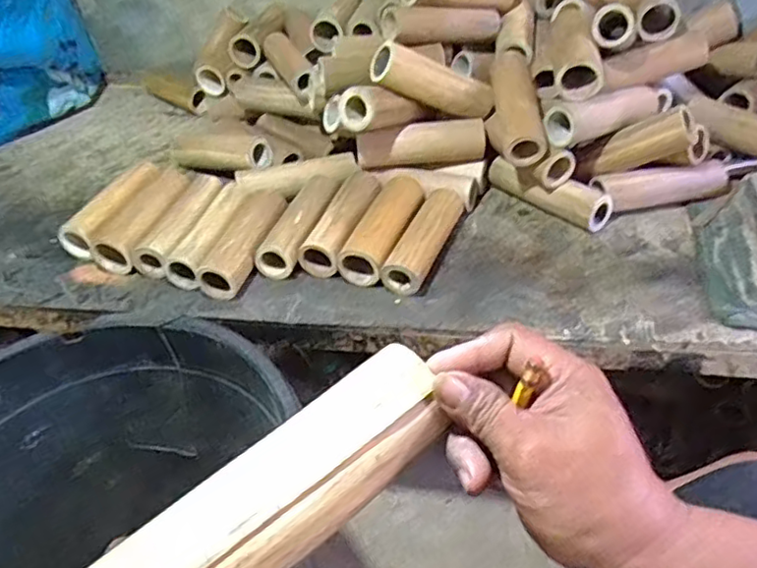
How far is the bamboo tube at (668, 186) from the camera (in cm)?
84.4
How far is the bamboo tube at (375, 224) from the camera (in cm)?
81.6
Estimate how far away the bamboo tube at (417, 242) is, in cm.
80.2
